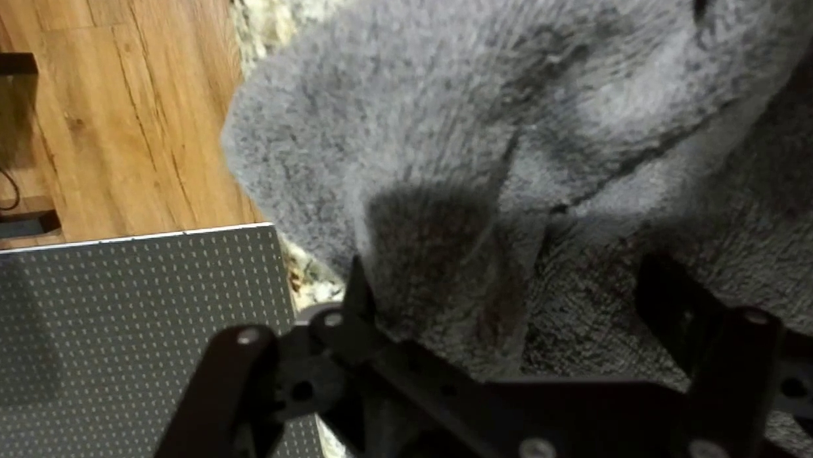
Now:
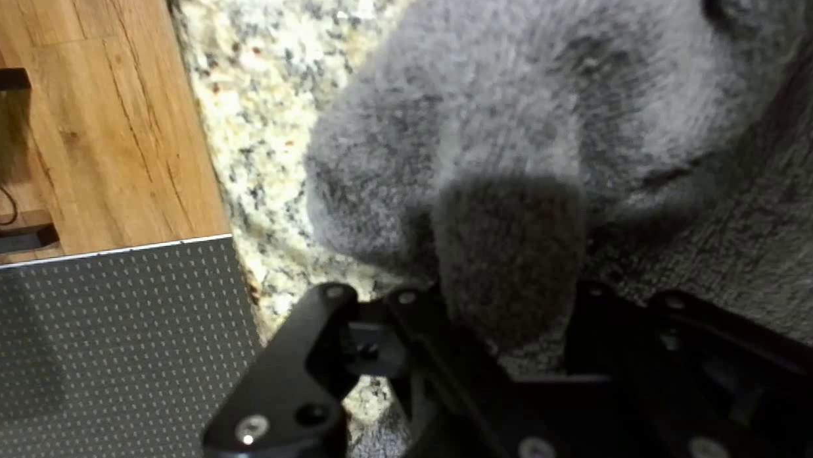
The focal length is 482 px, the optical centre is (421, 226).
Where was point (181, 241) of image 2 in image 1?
[184, 231]
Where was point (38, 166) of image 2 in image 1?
[42, 151]
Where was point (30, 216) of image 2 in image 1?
[32, 202]
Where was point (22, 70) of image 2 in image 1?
[30, 54]
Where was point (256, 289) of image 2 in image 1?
[298, 277]
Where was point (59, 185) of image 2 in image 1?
[63, 172]
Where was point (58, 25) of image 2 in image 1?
[68, 11]
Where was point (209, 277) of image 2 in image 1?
[210, 269]
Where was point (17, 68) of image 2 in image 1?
[25, 53]
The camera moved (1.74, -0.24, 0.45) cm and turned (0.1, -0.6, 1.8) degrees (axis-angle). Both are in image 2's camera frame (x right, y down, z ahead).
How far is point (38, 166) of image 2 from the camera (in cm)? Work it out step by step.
Match in image 1: (42, 151)
Lens distortion: small
Corrected for the turn = (42, 151) rotated by (-0.1, 0.6, -1.8) degrees = (48, 164)
Shift in x = 48 - 38 = 10 px
Pixels from centre = 48 - 421 = -373 px
Depth = (focal length · move right - pixels from centre · move ahead) / shift = (482 · 1.74 - (-373) · 0.45) / 10 = (838.68 - (-167.85)) / 10 = 1006.53 / 10 = 100.7 cm
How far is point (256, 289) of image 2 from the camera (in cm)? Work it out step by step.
Match in image 1: (298, 277)
Lens distortion: small
Corrected for the turn = (298, 277) rotated by (-0.1, 0.6, -1.8) degrees = (305, 281)
Shift in x = 305 - 256 = 49 px
Pixels from centre = 305 - 421 = -116 px
Depth = (focal length · move right - pixels from centre · move ahead) / shift = (482 · 1.74 - (-116) · 0.45) / 49 = (838.68 - (-52.2)) / 49 = 890.88 / 49 = 18.2 cm
